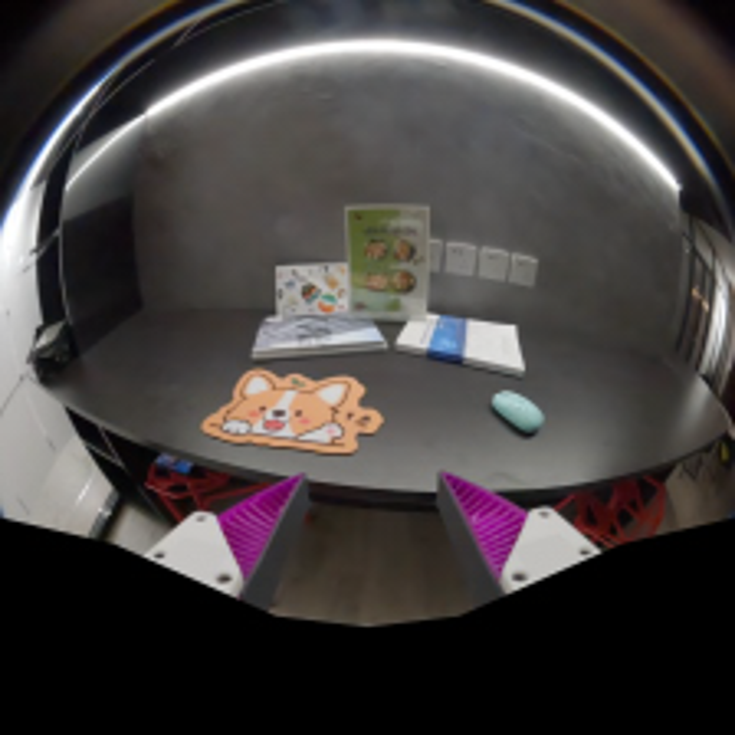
The surface at (316, 549) appears at a camera distance of 44.5 inches.
The white booklet at (319, 333) appears at a camera distance of 27.2 inches.
The surface at (270, 224) appears at a camera distance of 29.4 inches.
The surface at (267, 431) appears at a camera distance of 15.9 inches.
The counter at (428, 454) appears at a camera distance of 15.2 inches.
The surface at (146, 359) appears at a camera distance of 22.9 inches.
Going straight from the counter at (428, 454) to the white booklet at (319, 333) covers 16.5 inches.
As the crow flies, the surface at (270, 224) to the surface at (316, 549) is 52.6 inches.
